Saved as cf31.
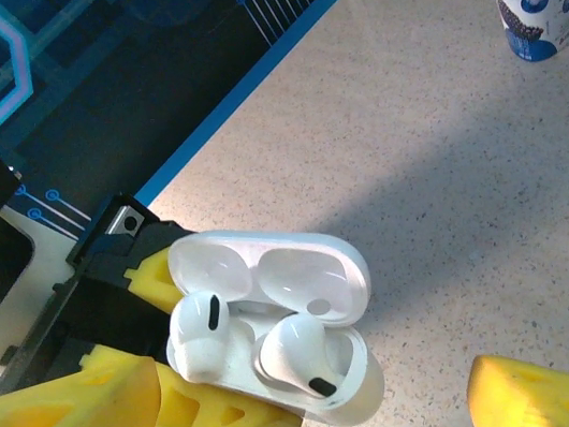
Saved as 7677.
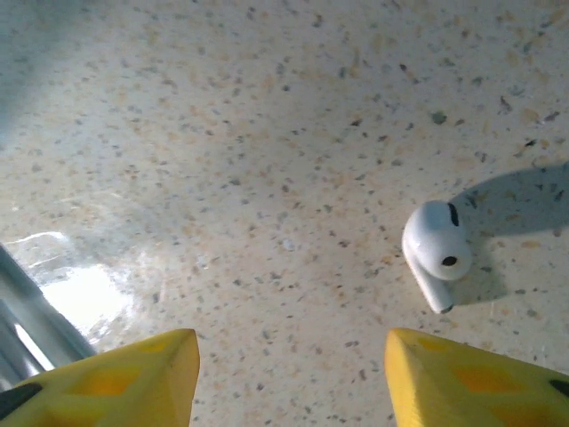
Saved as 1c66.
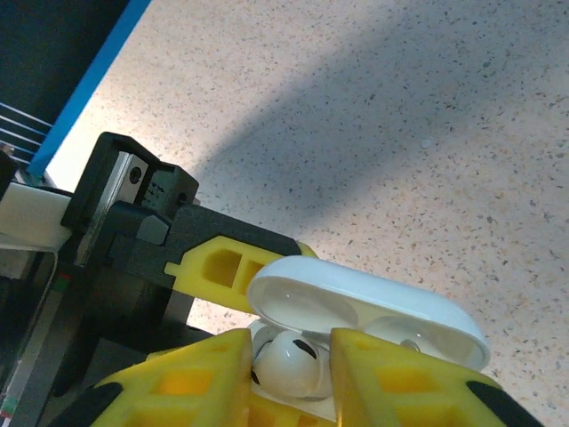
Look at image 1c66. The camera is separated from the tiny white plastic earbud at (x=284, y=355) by 9 cm.
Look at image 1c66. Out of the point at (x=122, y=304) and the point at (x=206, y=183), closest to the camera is the point at (x=122, y=304).
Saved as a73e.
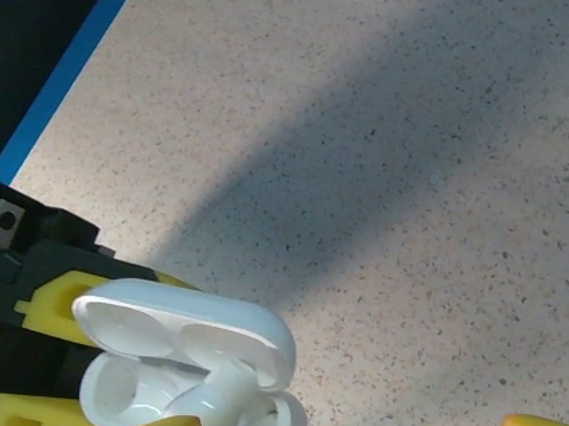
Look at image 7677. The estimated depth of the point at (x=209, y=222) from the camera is 14 cm.
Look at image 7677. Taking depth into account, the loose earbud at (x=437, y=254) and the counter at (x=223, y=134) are 8 cm apart.
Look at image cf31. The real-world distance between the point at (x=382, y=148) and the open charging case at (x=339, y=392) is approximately 40 cm.
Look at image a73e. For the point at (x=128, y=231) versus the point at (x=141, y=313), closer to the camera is the point at (x=141, y=313).
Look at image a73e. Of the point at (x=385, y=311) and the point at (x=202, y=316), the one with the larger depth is the point at (x=385, y=311).
